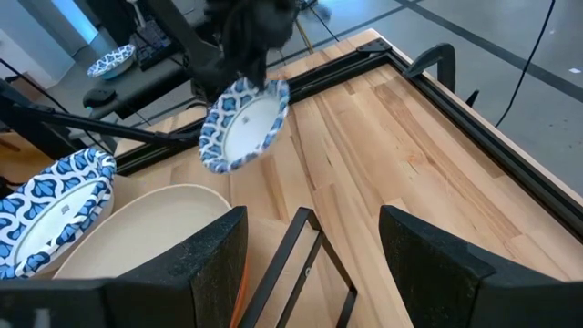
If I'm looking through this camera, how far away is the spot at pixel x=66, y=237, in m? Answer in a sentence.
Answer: Measured from the camera, the spot at pixel x=66, y=237 is 0.287 meters away.
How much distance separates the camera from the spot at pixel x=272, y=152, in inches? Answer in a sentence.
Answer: The range from the camera to the spot at pixel x=272, y=152 is 22.5 inches.
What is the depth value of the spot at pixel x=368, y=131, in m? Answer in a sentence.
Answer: The spot at pixel x=368, y=131 sits 0.521 meters from the camera.
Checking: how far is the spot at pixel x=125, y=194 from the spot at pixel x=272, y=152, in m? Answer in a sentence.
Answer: Taking depth into account, the spot at pixel x=125, y=194 and the spot at pixel x=272, y=152 are 0.271 meters apart.
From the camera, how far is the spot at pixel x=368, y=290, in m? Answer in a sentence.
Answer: The range from the camera to the spot at pixel x=368, y=290 is 0.343 meters.
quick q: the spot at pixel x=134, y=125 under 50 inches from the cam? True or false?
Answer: true
